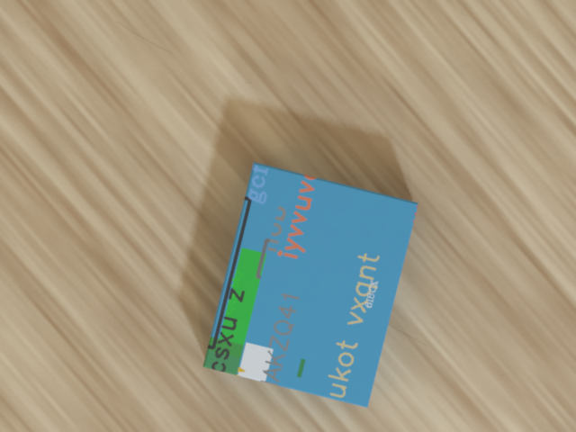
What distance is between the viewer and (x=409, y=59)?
0.67 meters

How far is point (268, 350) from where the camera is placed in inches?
25.19

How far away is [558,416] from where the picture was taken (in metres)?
0.67

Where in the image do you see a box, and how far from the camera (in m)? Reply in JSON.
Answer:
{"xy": [310, 284], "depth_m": 0.640}

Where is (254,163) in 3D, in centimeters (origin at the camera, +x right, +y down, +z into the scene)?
(-1.4, -2.2, 63.9)

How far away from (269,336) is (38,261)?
0.11 m

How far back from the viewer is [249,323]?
25.19 inches

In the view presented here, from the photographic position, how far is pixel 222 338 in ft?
2.10

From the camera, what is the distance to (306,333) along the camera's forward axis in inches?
25.19

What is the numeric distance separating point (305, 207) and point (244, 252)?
3.1 cm

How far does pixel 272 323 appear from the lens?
2.099 ft

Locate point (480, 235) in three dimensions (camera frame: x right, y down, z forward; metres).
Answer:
(0.082, 0.008, 0.665)

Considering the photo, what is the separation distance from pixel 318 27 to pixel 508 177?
0.10 m

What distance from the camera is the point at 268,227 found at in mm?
639

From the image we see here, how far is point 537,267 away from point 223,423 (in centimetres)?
14.9
